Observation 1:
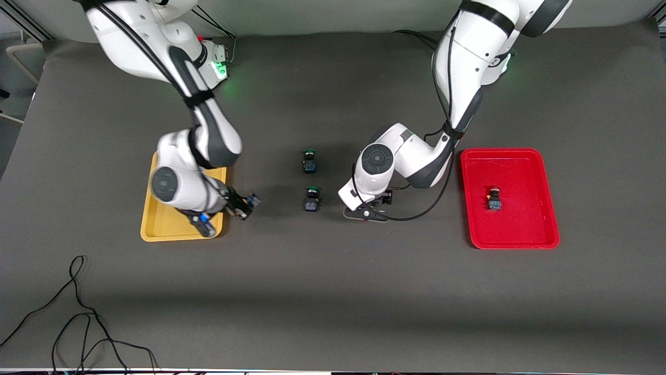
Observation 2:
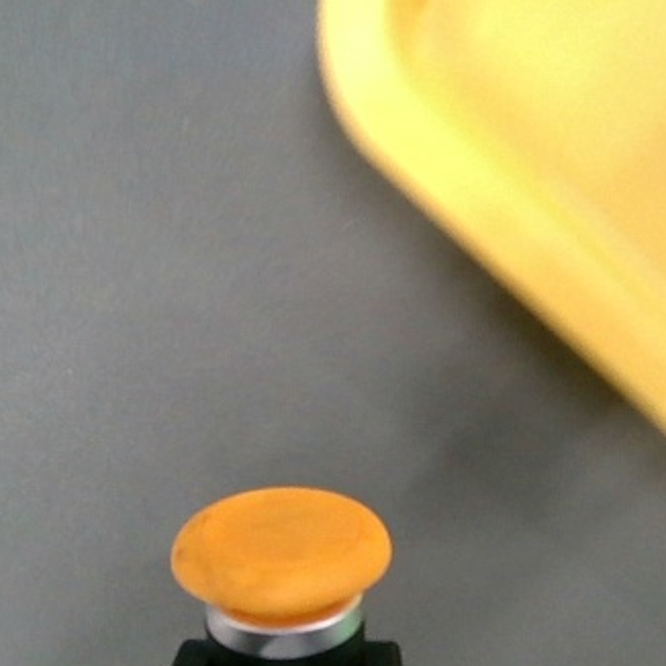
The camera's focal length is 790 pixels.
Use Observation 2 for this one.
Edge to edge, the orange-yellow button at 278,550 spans 3.8 cm.
